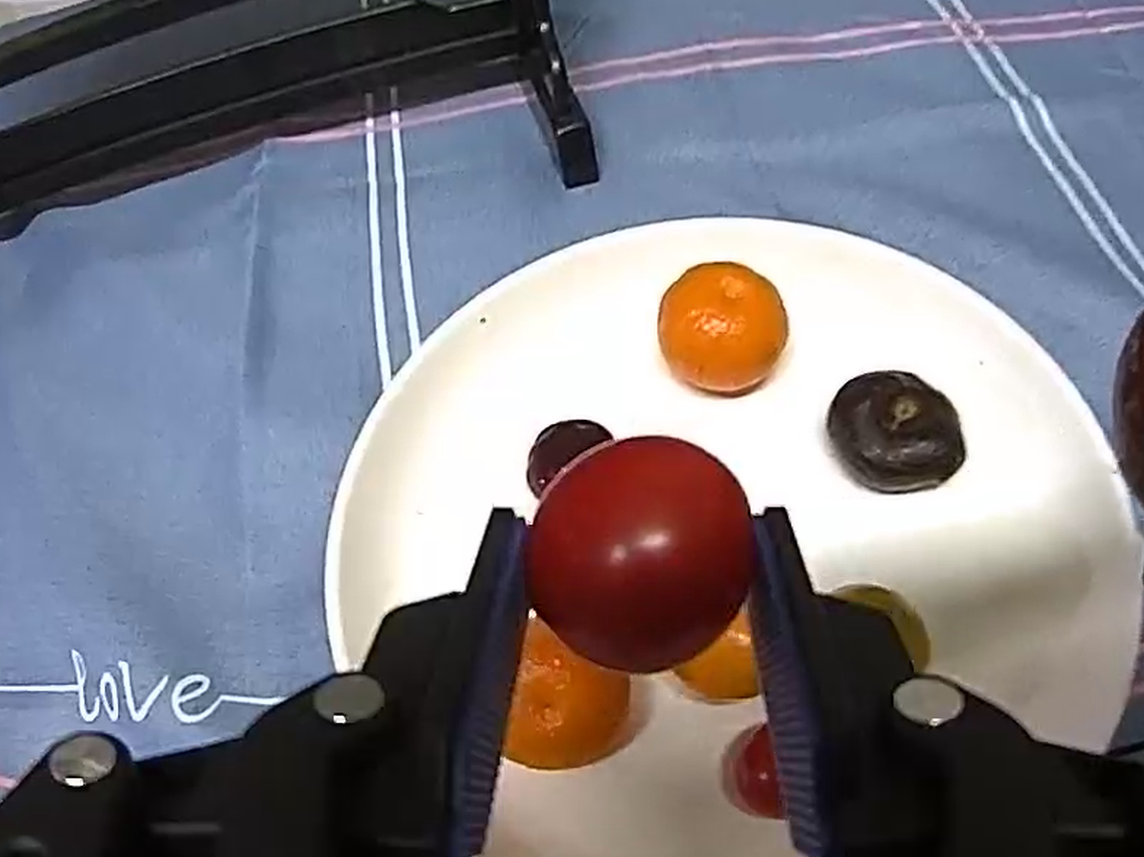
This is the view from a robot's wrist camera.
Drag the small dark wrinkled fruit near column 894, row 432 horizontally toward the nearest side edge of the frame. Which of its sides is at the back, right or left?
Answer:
Left.
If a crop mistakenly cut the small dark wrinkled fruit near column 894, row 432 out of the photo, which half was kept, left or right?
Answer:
Left.
